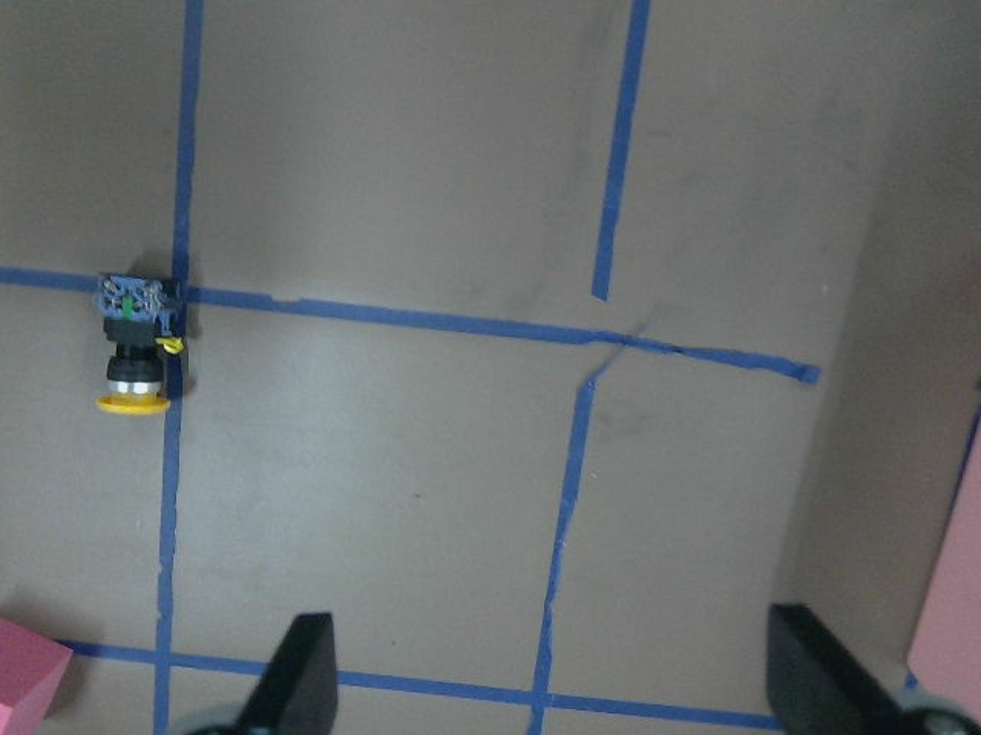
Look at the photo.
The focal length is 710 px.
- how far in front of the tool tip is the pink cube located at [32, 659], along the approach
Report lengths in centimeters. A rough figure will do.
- about 26 cm
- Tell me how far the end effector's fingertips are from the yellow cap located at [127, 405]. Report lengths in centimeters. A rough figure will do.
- about 32 cm
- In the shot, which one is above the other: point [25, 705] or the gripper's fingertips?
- the gripper's fingertips
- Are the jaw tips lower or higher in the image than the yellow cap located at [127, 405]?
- lower
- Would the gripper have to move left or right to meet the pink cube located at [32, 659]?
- left
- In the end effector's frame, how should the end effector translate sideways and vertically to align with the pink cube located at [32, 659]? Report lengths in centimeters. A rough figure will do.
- 30 cm to the left, then 15 cm down
